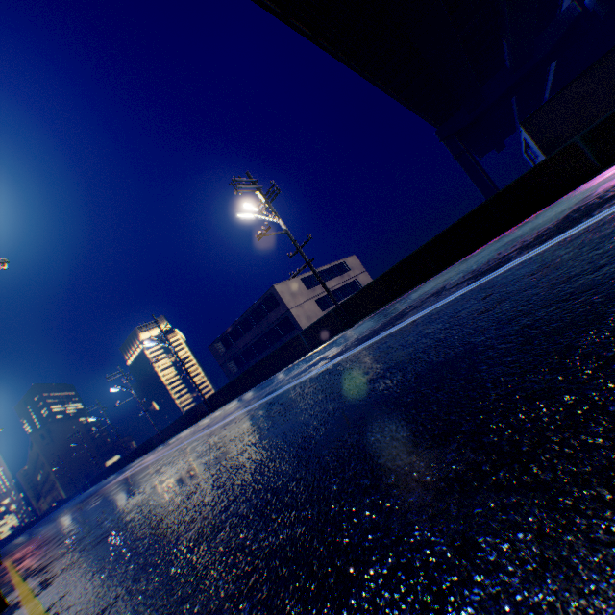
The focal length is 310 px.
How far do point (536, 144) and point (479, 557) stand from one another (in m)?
23.4

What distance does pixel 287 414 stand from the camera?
491 cm

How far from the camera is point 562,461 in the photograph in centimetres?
107

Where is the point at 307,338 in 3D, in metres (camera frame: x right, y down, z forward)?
(-0.03, 1.82, 17.89)

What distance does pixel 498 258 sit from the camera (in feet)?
21.0

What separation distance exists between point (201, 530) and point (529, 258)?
17.1 feet

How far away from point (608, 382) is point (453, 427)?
27.4 inches

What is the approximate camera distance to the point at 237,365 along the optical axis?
133 feet

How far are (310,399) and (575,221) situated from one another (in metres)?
5.07

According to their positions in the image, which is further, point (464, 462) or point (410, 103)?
point (410, 103)

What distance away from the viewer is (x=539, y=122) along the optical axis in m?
17.4

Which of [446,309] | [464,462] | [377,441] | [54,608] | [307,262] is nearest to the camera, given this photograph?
[464,462]

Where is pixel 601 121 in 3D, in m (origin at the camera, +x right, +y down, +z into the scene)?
(8.61, -5.46, 9.02)

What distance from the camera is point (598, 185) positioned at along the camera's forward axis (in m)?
7.10

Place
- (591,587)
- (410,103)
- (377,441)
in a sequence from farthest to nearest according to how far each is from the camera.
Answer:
(410,103)
(377,441)
(591,587)

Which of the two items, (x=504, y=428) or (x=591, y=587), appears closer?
(x=591, y=587)

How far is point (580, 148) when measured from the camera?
30.9ft

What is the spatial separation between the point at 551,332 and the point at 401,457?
1282mm

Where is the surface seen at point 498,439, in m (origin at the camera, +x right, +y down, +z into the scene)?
(0.85, 0.59, 1.37)

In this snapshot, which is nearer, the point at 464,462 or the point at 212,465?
the point at 464,462

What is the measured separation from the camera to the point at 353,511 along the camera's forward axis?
154 centimetres

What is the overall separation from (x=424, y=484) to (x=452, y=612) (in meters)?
0.57

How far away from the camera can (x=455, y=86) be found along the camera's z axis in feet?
94.0
